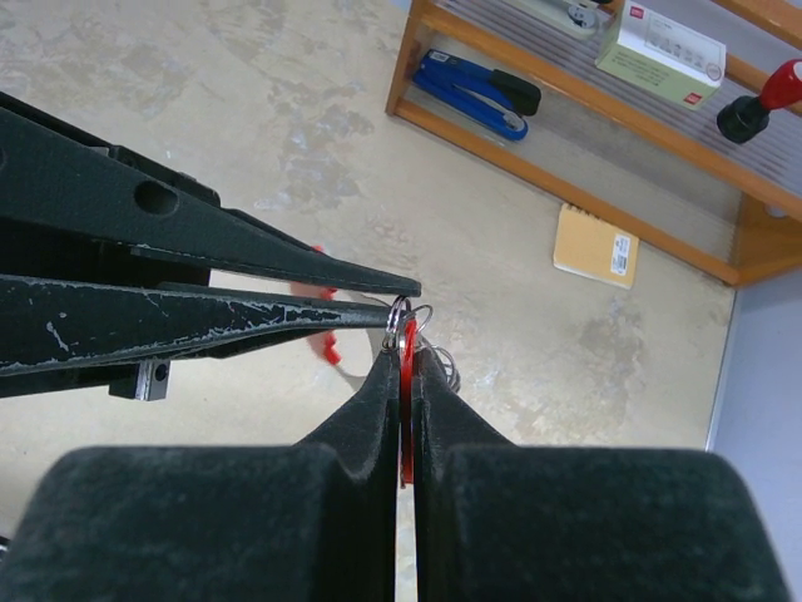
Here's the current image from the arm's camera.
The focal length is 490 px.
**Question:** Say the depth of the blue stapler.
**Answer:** 57.2 cm

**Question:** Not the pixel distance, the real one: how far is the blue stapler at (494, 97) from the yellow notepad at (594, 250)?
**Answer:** 21.6 cm

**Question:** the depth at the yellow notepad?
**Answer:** 59.1 cm

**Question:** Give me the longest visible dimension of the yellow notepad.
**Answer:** 10.4 cm

